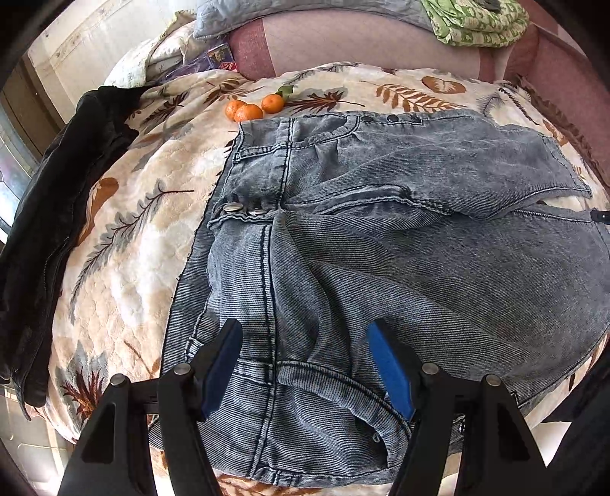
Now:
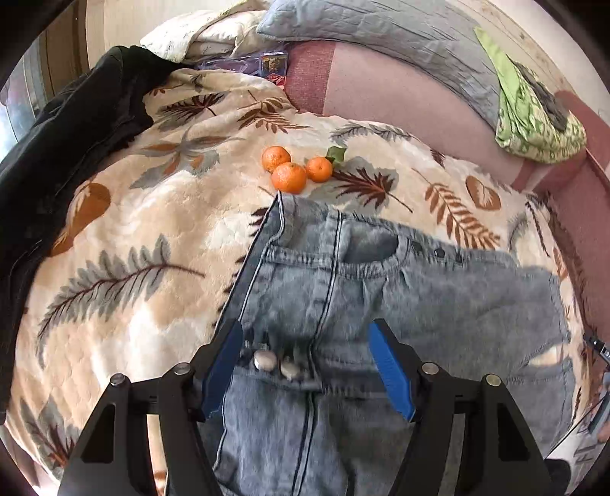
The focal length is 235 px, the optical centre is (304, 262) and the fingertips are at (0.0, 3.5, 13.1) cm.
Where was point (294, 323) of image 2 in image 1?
[259, 185]
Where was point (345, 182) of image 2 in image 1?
[298, 106]
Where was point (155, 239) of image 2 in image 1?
[154, 183]
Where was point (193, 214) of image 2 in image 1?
[180, 160]
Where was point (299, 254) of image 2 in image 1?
[259, 147]
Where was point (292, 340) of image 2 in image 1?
[259, 196]
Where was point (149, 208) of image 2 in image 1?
[146, 170]
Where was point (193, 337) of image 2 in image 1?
[187, 229]
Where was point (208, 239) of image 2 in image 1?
[193, 170]
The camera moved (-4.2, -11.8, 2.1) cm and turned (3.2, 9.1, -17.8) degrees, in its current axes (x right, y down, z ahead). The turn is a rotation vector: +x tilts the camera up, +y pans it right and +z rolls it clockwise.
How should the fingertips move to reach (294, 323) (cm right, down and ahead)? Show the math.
Match in image 1: (259, 185)
Lens distortion: small
Without the rotation = (259, 185) rotated by (-3.2, -9.1, 17.8) degrees = (245, 181)
Parallax in y = 181 - 323 = -142 px
Pixels from centre = 181 - 262 = -81 px
Depth = (focal length * move down - pixels from centre * move ahead) / parallax = (235 * (-11.8) - (-81) * 2.1) / (-142) = (-2773 - (-170.1)) / (-142) = -2602.9 / (-142) = 18.3 cm
Right of the camera ≈ -0.8 cm
Down from the camera ≈ 4.9 cm
Offset = (right, down, depth) - fingertips = (-0.8, 4.9, 18.3) - (0.0, 3.5, 13.1) = (-0.8, 1.4, 5.2) cm
Is that point where the fingertips would close? no
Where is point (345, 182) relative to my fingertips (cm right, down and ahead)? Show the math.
Match in image 1: (298, 106)
Lens distortion: too large to triangulate
Depth by eye ≈ 29.9 cm
Right of the camera ≈ 5.6 cm
Down from the camera ≈ -10.7 cm
Offset = (right, down, depth) - fingertips = (5.6, -10.7, 29.9) - (0.0, 3.5, 13.1) = (5.6, -14.2, 16.8) cm
Is that point where the fingertips would close? no
